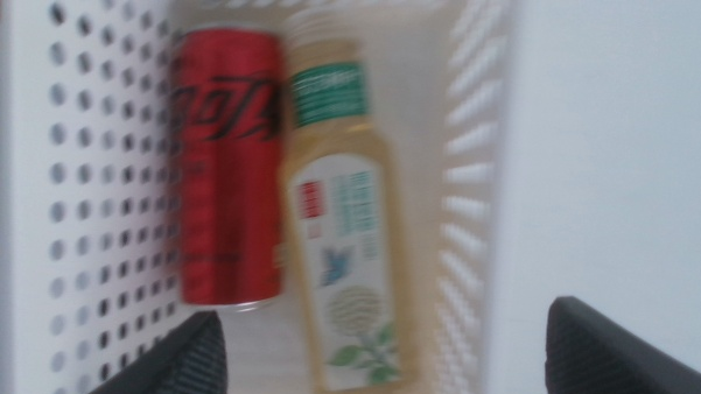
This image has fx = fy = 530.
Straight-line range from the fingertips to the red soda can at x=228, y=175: 15 cm.
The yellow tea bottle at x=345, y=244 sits 13 cm from the gripper's fingertips.
